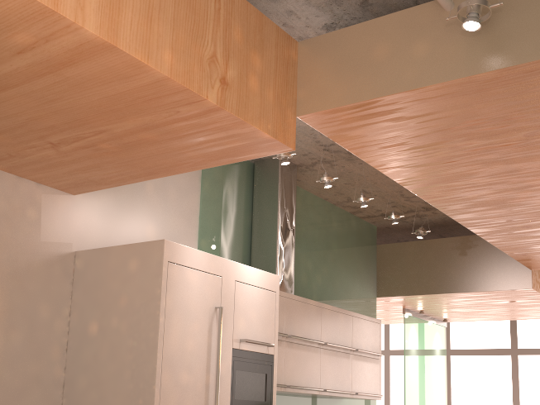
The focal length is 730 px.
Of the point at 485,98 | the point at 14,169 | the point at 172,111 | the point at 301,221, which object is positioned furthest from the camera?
the point at 301,221

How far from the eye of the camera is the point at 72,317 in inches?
167

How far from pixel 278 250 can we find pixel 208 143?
2353 millimetres

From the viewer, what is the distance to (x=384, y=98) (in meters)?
3.42

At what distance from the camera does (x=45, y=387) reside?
4.03 m

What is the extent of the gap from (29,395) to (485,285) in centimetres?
478

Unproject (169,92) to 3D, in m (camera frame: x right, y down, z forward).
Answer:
(-0.41, -0.45, 2.97)

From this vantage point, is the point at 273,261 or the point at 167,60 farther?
the point at 273,261

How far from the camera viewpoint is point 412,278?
767 centimetres

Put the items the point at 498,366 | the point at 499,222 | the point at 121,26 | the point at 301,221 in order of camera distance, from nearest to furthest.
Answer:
the point at 121,26
the point at 499,222
the point at 301,221
the point at 498,366

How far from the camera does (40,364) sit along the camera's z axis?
13.2 ft

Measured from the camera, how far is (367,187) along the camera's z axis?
6.70 m

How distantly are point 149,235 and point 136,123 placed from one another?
5.81 feet

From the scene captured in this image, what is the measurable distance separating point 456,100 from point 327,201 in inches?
149

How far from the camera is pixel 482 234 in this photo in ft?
19.0

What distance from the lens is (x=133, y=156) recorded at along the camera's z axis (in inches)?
146

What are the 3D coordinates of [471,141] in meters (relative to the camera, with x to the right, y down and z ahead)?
(1.04, -0.31, 3.91)

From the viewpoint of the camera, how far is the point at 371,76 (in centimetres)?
346

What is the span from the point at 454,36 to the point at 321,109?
0.67 meters

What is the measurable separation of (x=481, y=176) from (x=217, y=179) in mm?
2061

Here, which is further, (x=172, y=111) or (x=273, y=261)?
(x=273, y=261)

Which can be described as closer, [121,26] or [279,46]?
[121,26]

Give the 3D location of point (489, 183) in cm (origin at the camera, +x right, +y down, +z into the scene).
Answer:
(132, -11, 456)
